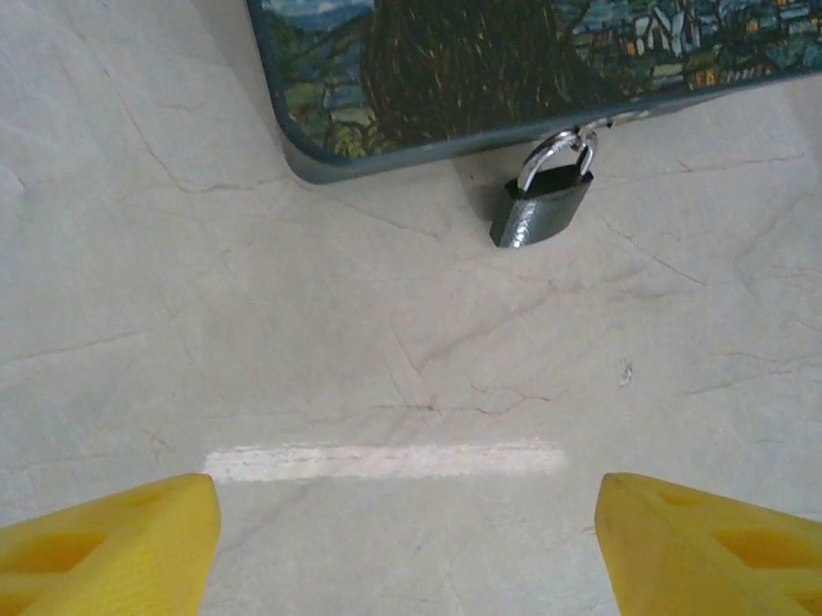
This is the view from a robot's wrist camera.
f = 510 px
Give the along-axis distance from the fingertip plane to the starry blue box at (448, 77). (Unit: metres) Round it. roughly 0.05 metres
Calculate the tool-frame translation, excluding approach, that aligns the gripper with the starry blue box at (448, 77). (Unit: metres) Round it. right 0.01 metres / up 0.07 metres
